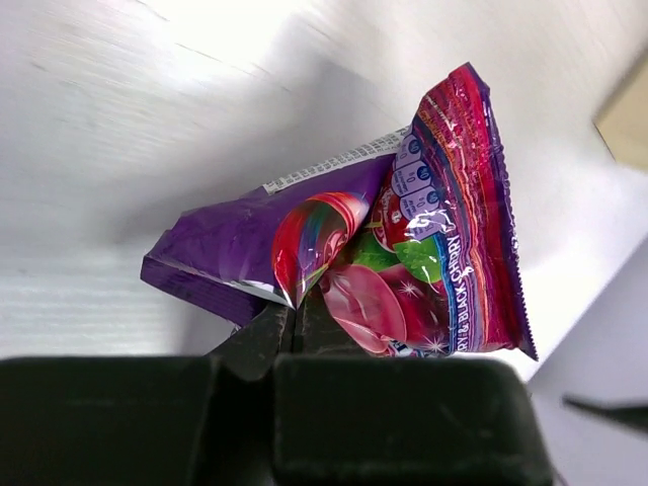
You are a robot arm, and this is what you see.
Input: Out of the pink multicolour candy bag seen at x=425, y=253 and the spot at x=287, y=273, which one is the farther away?
Output: The pink multicolour candy bag seen at x=425, y=253.
Input: How much is the distance from the pink multicolour candy bag seen at x=425, y=253 to the white counter seen at x=152, y=122?
Output: 100 millimetres.
Input: The spot at x=209, y=409 or the white counter seen at x=152, y=122: which one is nearer the camera?
Output: The spot at x=209, y=409.
Input: Which is closest to the camera between the spot at x=503, y=23 and the spot at x=285, y=112?
Output: The spot at x=285, y=112.
Input: distance camera the spot at x=532, y=388
Output: 747 millimetres.
Input: As seen in the photo, which lies farther from the camera: the spot at x=424, y=87 or the spot at x=469, y=205?
Output: The spot at x=424, y=87.
